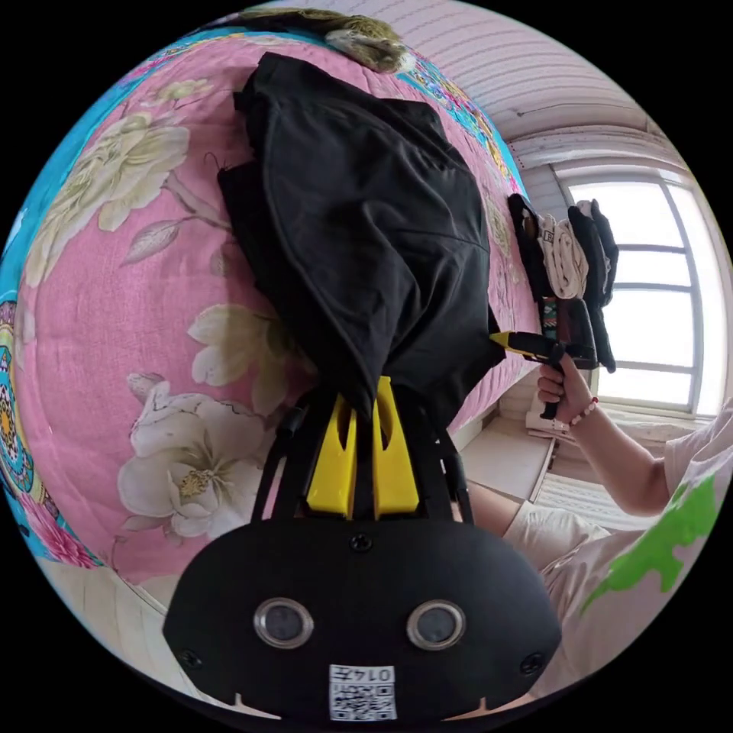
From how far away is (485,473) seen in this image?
3.720ft

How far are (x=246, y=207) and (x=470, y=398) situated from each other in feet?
1.096

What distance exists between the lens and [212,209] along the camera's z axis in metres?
0.084

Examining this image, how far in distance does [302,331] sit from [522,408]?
82.88 inches

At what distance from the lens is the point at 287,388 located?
0.126 meters

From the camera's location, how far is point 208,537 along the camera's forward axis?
96 mm

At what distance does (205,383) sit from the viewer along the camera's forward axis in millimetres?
94

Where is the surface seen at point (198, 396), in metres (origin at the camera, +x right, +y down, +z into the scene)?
(-0.090, 0.012, 0.092)

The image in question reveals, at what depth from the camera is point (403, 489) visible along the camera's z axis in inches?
2.55

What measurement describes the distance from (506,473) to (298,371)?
144.0 cm

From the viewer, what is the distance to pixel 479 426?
1.597 m

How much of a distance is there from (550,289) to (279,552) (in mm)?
914

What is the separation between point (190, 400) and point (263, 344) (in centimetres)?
5.2

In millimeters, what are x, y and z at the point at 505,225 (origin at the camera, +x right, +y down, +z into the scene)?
(375, -405, 431)

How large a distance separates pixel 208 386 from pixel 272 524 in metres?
0.083

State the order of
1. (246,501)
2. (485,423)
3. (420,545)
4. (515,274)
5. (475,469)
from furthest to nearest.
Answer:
1. (485,423)
2. (475,469)
3. (515,274)
4. (246,501)
5. (420,545)

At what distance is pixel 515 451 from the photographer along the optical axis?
126.7 cm

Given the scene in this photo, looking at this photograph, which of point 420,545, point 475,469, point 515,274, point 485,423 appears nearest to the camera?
point 420,545

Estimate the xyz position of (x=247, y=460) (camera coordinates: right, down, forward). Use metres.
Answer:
(-0.074, 0.054, 0.114)

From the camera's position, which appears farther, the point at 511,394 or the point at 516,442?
the point at 511,394

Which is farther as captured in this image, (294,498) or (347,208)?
(347,208)

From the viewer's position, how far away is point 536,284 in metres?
0.573

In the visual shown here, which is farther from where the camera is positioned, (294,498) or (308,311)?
(308,311)
